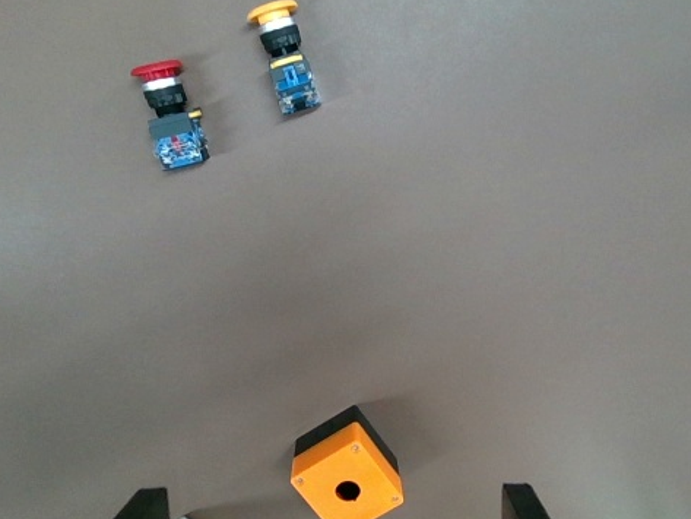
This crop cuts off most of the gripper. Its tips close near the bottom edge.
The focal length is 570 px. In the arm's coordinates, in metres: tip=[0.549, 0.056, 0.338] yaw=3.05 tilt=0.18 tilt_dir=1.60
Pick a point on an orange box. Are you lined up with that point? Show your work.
Orange box: at (345, 470)
Where the gripper would land: (347, 243)
Error right in the image ≈ -0.005 m
Error up in the image ≈ -0.186 m
Image right, in the arm's axes = (cos(yaw), sin(yaw)) = (cos(3.05), sin(3.05)) = (-0.996, 0.091)
Image up, in the arm's axes = (-sin(yaw), cos(yaw)) = (-0.091, -0.996)
Move = error right · image right + error up · image up = -0.005 · (-0.996, 0.091) + (-0.186) · (-0.091, -0.996) = (0.022, 0.185) m
New position = tip + move = (0.549, 0.056) + (0.022, 0.185) = (0.571, 0.241) m
Length of the move = √(0.022² + 0.185²) = 0.186 m
Lined up (within 0.02 m)? 0.186 ≥ 0.02, so no
